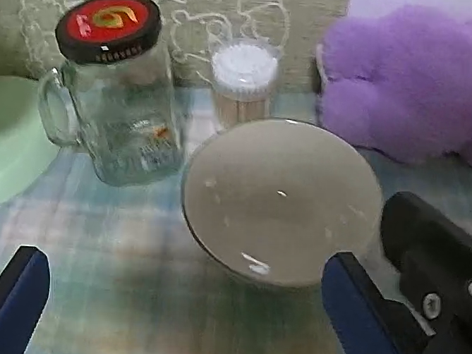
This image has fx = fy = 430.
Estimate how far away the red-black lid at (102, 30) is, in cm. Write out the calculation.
True size ≈ 6.9 cm
Edges: (57, 42), (159, 15)
Apparent size = √((159 − 57)² + (42 − 15)²) = 106 px
Depth = focal length × true size ÷ apparent size = 430 × 6.9 ÷ 106 = 28.0 cm
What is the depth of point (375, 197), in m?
0.251
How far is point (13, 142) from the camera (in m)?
0.372
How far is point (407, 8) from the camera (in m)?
0.331
